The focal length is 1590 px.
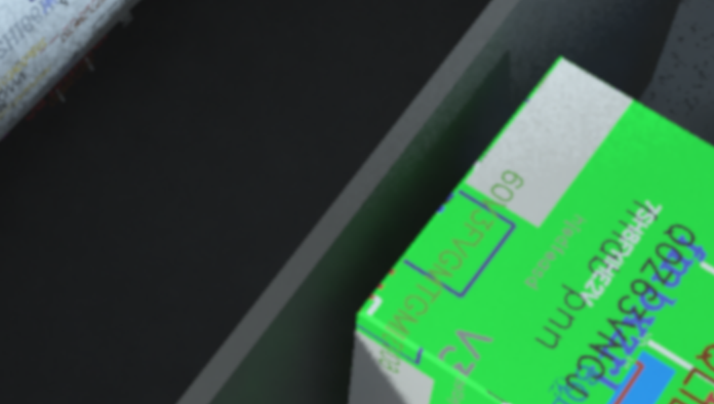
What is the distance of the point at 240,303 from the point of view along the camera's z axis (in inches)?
21.43

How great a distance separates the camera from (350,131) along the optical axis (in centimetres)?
58.2

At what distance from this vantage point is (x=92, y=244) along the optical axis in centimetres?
55.3

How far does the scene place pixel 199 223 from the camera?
0.559m

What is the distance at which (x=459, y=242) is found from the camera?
1.040ft

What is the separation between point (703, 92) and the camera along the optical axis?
1.974 feet

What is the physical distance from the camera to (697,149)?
1.086 ft

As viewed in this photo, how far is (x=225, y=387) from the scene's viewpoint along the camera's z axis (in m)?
0.296
